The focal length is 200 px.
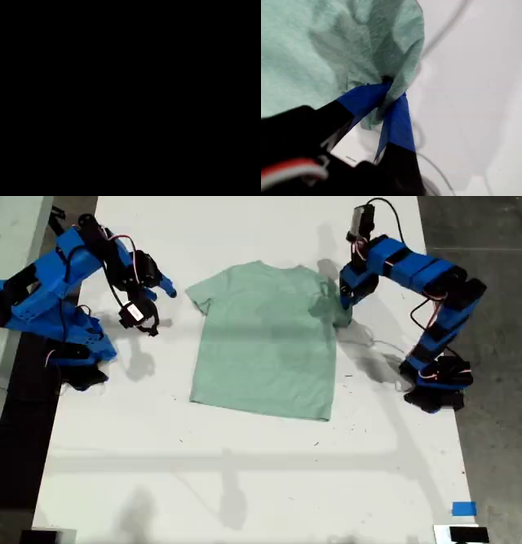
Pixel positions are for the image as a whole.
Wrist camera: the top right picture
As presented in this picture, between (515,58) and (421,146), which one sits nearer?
(515,58)

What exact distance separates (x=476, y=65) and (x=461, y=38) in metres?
0.030

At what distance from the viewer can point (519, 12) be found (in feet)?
0.513

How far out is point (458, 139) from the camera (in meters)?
0.242

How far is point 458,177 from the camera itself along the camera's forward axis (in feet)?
0.912

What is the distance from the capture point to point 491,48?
0.176m

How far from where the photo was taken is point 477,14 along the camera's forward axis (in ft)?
0.539

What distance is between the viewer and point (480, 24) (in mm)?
168

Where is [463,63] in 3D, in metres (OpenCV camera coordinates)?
(0.069, -0.033, 0.190)

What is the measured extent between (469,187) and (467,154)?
0.066 m

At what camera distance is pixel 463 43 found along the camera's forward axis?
0.589 feet

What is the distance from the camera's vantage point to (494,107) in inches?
8.13

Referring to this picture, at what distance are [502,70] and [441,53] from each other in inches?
2.22

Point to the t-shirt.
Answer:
[322, 41]

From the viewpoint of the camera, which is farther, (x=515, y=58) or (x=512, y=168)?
(x=512, y=168)

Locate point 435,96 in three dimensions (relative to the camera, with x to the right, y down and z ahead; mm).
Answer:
(50, -2, 216)

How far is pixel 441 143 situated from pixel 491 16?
15.4 cm

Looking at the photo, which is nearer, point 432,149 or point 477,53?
point 477,53
